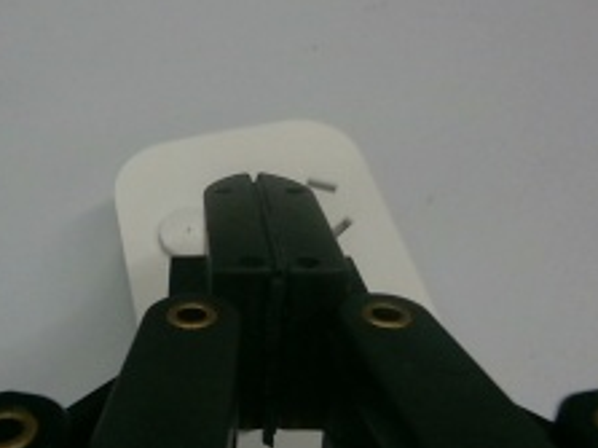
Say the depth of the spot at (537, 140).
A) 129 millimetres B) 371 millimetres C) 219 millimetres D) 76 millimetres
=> C) 219 millimetres
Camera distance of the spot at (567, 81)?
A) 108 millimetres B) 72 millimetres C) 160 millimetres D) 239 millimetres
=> D) 239 millimetres
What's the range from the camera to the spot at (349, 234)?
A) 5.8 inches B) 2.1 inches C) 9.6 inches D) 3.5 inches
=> A) 5.8 inches
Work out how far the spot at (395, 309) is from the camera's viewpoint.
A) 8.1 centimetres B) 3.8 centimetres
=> A) 8.1 centimetres
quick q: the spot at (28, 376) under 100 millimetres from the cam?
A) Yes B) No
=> B) No
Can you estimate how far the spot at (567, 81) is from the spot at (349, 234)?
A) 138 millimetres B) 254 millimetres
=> A) 138 millimetres
